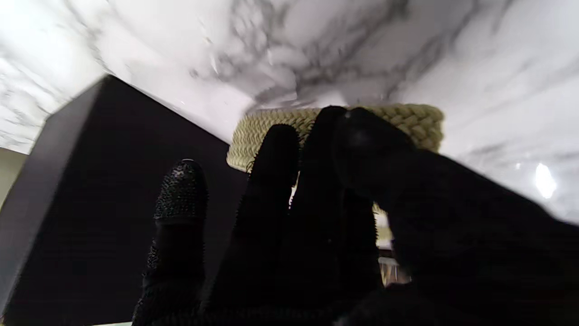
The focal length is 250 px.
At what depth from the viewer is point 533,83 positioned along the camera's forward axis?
11.7cm

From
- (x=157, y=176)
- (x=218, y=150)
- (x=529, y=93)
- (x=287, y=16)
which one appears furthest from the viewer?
(x=218, y=150)

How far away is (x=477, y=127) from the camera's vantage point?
0.157m

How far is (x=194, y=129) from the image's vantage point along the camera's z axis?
0.204 meters

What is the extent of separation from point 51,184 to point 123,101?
6.3 centimetres

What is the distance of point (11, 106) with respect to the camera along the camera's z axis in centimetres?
22.0

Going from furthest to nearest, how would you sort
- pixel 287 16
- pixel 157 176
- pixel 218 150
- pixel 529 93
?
pixel 218 150
pixel 157 176
pixel 529 93
pixel 287 16

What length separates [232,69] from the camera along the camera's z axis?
0.449 ft

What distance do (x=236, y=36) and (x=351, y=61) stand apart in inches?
2.23

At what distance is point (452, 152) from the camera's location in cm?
19.2

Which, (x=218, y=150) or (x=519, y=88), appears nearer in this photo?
(x=519, y=88)

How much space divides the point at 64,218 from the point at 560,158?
326 millimetres

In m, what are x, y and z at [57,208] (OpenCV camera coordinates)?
(-0.121, 0.023, 0.130)

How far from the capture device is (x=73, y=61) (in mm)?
149

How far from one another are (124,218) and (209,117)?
0.299ft

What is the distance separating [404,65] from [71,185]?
18.7cm

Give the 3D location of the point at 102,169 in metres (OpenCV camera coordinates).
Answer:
(-0.110, 0.002, 0.149)

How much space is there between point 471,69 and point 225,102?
139 mm

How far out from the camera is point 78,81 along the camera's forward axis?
0.553 ft

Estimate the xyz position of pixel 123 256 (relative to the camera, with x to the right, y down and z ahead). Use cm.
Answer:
(-10.1, 5.7, 15.4)

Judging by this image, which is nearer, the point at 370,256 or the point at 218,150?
the point at 370,256

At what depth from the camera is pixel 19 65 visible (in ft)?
0.525

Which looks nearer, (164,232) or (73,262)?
(164,232)
